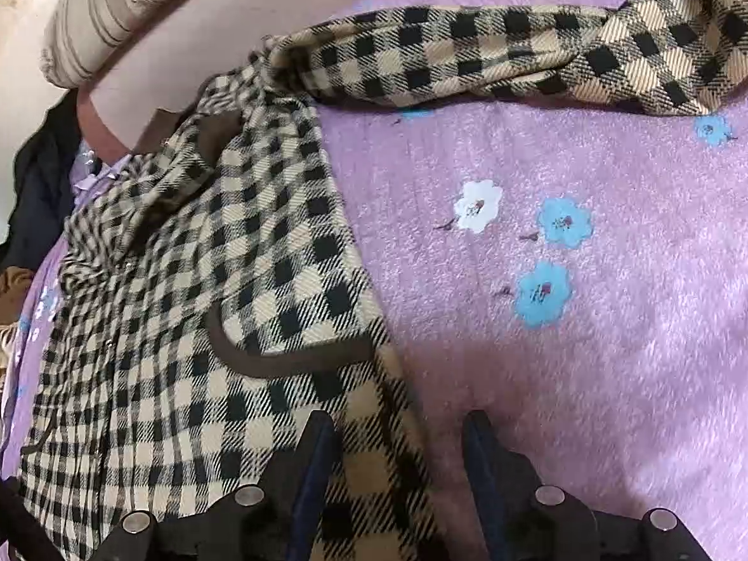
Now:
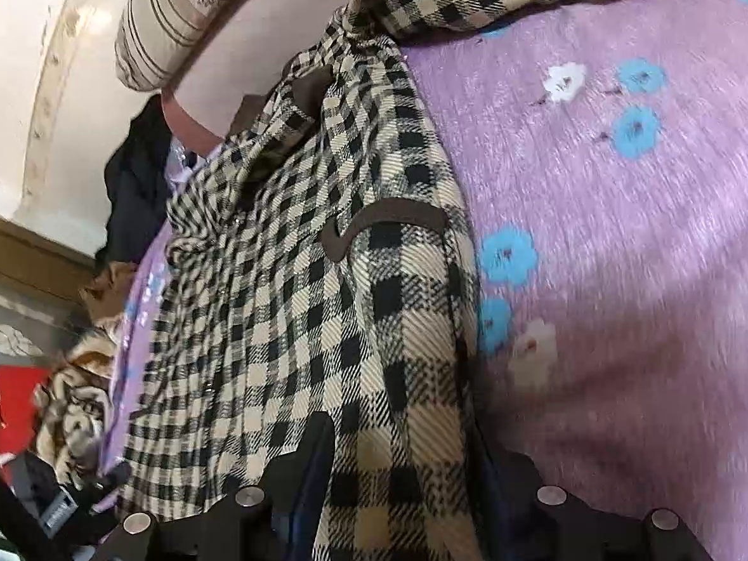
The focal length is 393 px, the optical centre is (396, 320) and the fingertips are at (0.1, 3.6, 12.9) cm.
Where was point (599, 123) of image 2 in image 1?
[504, 274]
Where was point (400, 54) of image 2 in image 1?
[316, 115]
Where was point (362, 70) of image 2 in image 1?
[273, 134]
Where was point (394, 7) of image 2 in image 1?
[316, 66]
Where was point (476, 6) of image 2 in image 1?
[402, 85]
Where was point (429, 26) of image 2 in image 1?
[349, 95]
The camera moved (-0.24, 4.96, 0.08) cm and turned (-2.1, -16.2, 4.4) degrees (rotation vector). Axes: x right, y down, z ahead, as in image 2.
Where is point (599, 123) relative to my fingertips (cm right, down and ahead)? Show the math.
Same point in image 1: (504, 274)
Lens distortion: too large to triangulate
Depth ≈ 12.2 cm
Right of the camera ≈ 7.8 cm
Down from the camera ≈ -7.6 cm
From the fingertips = (right, down, depth) - fingertips = (7.8, -7.6, 12.2) - (0.1, 3.6, 12.9) = (7.7, -11.2, -0.7) cm
If I closed now, would that point be between the fingertips? no
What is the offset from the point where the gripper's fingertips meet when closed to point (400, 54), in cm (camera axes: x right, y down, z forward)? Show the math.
Same point in image 1: (316, 115)
Lens distortion: too large to triangulate
Depth ≈ 25.0 cm
Right of the camera ≈ 0.3 cm
Down from the camera ≈ -20.3 cm
From the fingertips = (right, down, depth) - fingertips = (0.3, -20.3, 25.0) - (0.1, 3.6, 12.9) = (0.2, -23.9, 12.1) cm
If I closed now, would that point be between the fingertips? no
